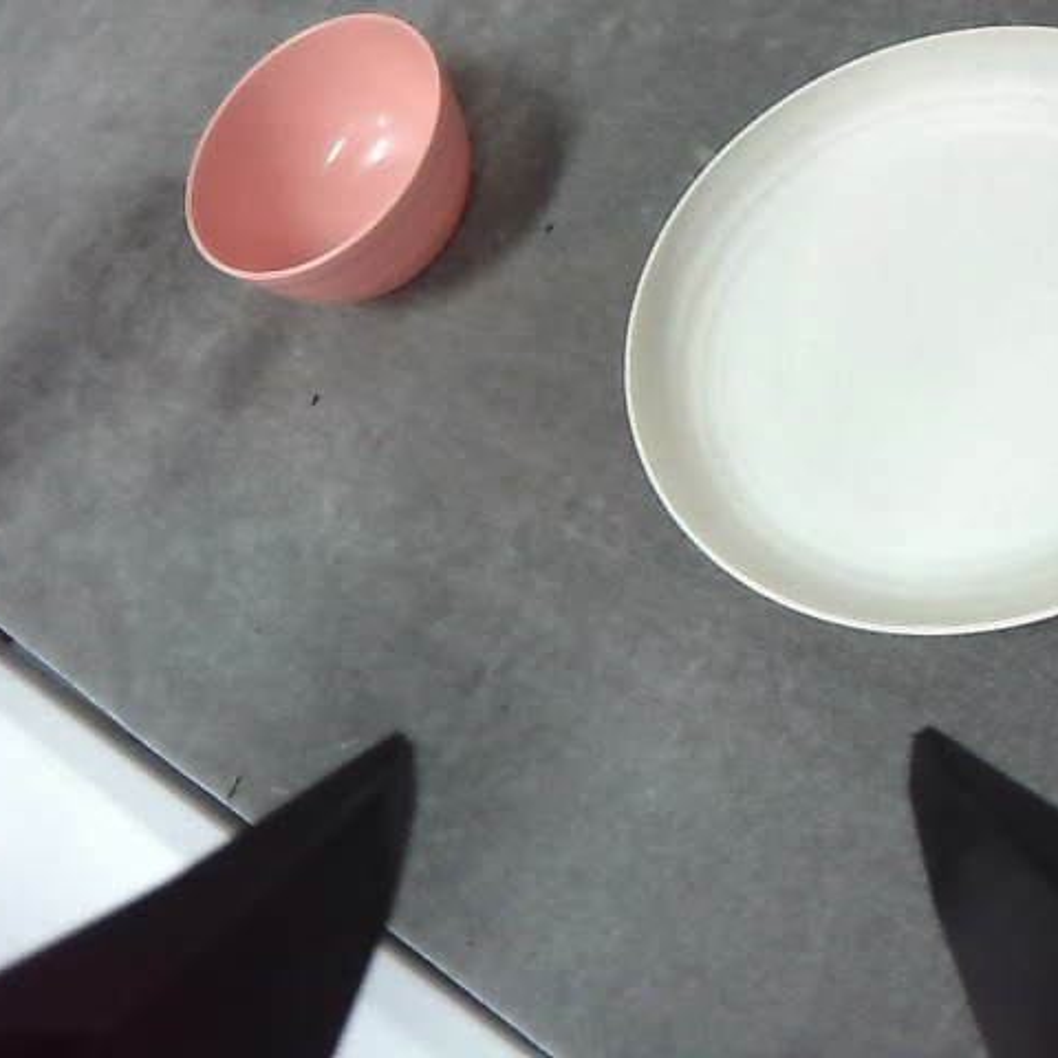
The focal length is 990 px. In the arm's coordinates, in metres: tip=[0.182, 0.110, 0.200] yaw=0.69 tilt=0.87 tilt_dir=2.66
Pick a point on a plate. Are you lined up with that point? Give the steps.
Plate: pixel (973, 327)
Going straight down, the gripper lands at: (931, 877)
Gap right in the image ~ 0.032 m
Gap up in the image ~ 0.166 m
Image right, in the arm's axes = (cos(yaw), sin(yaw)) = (cos(0.69), sin(0.69)) = (0.771, 0.637)
Image up, in the arm's axes = (-sin(yaw), cos(yaw)) = (-0.637, 0.771)
Move = gap right * image right + gap up * image up = 0.032 * (0.771, 0.637) + 0.166 * (-0.637, 0.771) = (-0.081, 0.148) m
Target = tip + move = (0.182, 0.110) + (-0.081, 0.148) = (0.101, 0.258) m
Length of the move = sqrt((-0.081)**2 + 0.148**2) = 0.169 m
Lined up (within 0.02 m)? 0.169 >= 0.02, so no
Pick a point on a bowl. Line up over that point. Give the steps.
Bowl: pixel (336, 155)
Going straight down, the gripper lands at: (931, 877)
Gap right in the image ~ -0.234 m
Gap up in the image ~ 0.320 m
Image right, in the arm's axes = (cos(yaw), sin(yaw)) = (cos(0.69), sin(0.69)) = (0.771, 0.637)
Image up, in the arm's axes = (-sin(yaw), cos(yaw)) = (-0.637, 0.771)
Move = gap right * image right + gap up * image up = -0.234 * (0.771, 0.637) + 0.320 * (-0.637, 0.771) = (-0.384, 0.098) m
Target = tip + move = (0.182, 0.110) + (-0.384, 0.098) = (-0.202, 0.208) m
Length of the move = sqrt((-0.384)**2 + 0.098**2) = 0.396 m
Lined up before moving (within 0.02 m)? 0.396 >= 0.02, so no
